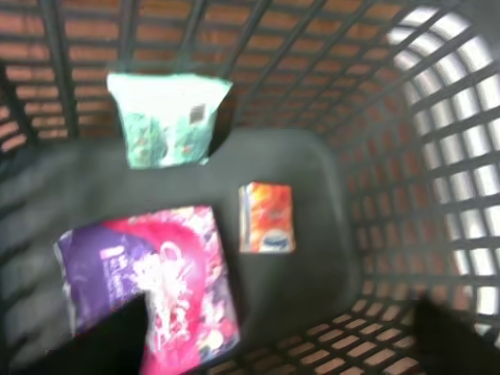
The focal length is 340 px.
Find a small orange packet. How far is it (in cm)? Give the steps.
Location: (264, 217)
Endpoints: (265, 182), (267, 252)
Span in the image = √((267 − 265)² + (252 − 182)²) = 70 px
True span ≈ 7.4 cm
Distance = focal length × true span / span in the image = 340 × 7.4 / 70 = 35.9 cm
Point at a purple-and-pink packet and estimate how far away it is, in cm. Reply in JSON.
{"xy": [152, 281], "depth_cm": 26.3}
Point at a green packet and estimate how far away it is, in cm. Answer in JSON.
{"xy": [169, 118], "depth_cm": 25.9}
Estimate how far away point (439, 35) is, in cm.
27.2
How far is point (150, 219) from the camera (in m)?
0.28
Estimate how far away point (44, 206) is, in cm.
29.3
